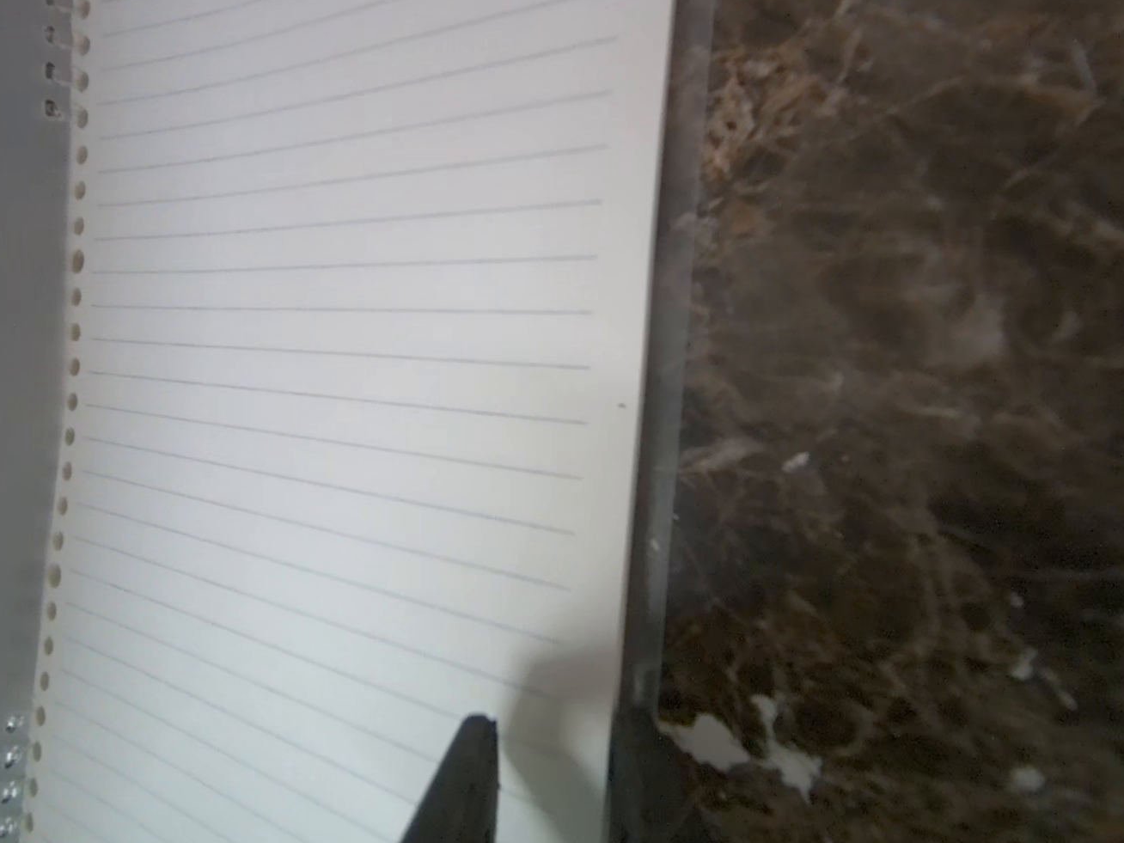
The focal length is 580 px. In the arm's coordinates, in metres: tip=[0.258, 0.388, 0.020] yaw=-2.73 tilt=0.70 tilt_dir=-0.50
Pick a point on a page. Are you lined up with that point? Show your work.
Page: at (370, 85)
Going straight down, the gripper lands at: (566, 732)
Error right in the picture ≈ -0.038 m
Error up in the picture ≈ 0.113 m
Picture right, in the arm's axes = (cos(yaw), sin(yaw)) = (cos(-2.73), sin(-2.73)) = (-0.916, -0.400)
Picture up, in the arm's axes = (-sin(yaw), cos(yaw)) = (0.400, -0.916)
Move = error right · picture right + error up · picture up = -0.038 · (-0.916, -0.400) + 0.113 · (0.400, -0.916) = (0.080, -0.088) m
Goal = tip + move = (0.258, 0.388) + (0.080, -0.088) = (0.338, 0.300) m
Length of the move = √(0.080² + (-0.088)²) = 0.119 m
Lined up (within 0.02 m)? 0.119 ≥ 0.02, so no
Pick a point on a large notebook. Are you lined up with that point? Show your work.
Large notebook: at (187, 425)
Going straight down, the gripper lands at: (566, 732)
Error right in the picture ≈ -0.099 m
Error up in the picture ≈ 0.051 m
Picture right, in the arm's axes = (cos(yaw), sin(yaw)) = (cos(-2.73), sin(-2.73)) = (-0.916, -0.400)
Picture up, in the arm's axes = (-sin(yaw), cos(yaw)) = (0.400, -0.916)
Move = error right · picture right + error up · picture up = -0.099 · (-0.916, -0.400) + 0.051 · (0.400, -0.916) = (0.111, -0.007) m
Goal = tip + move = (0.258, 0.388) + (0.111, -0.007) = (0.369, 0.381) m
Length of the move = √(0.111² + (-0.007)²) = 0.111 m
Lined up (within 0.02 m)? 0.111 ≥ 0.02, so no
